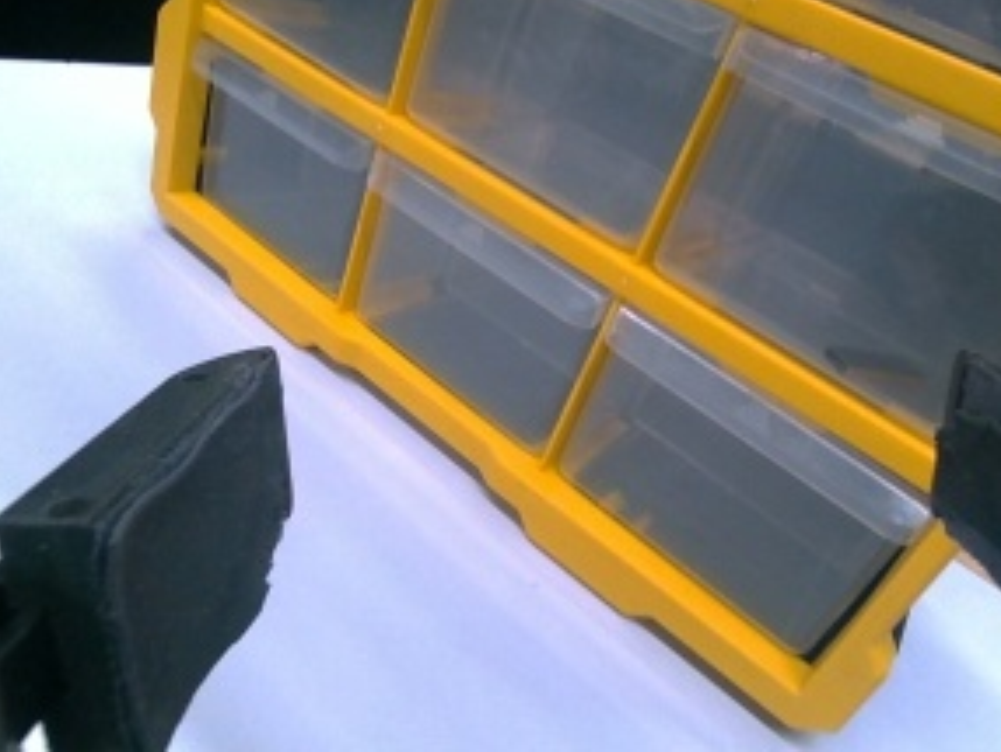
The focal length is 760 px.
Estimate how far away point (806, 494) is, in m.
0.242
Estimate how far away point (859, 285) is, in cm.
22.1
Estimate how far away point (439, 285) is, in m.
0.312
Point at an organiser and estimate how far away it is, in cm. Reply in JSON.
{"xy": [778, 515], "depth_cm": 25.1}
